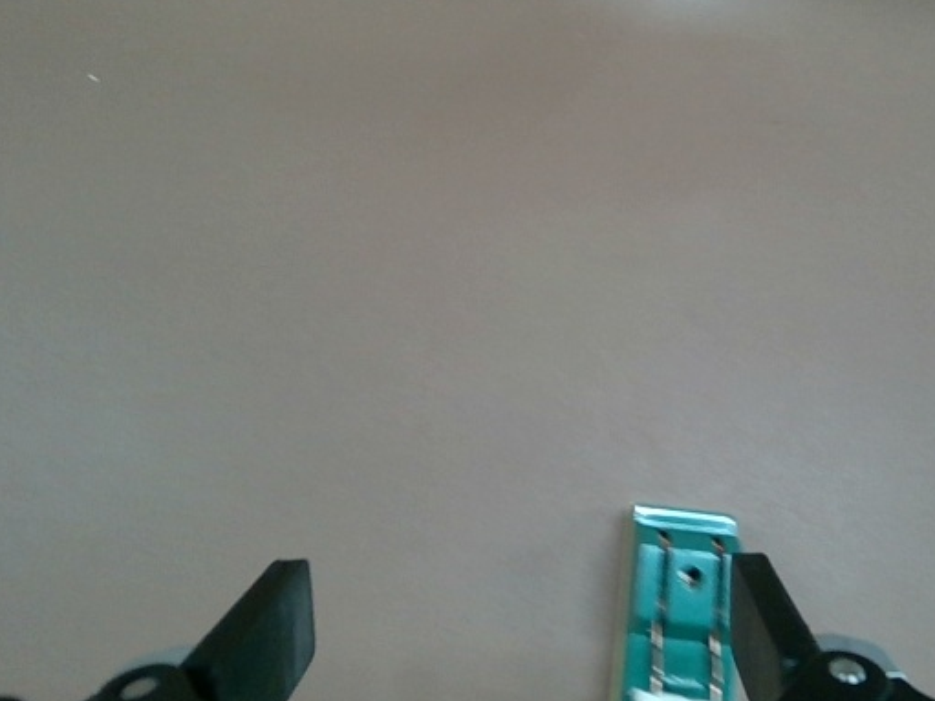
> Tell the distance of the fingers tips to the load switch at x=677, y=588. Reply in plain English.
Close to 12.4 centimetres.
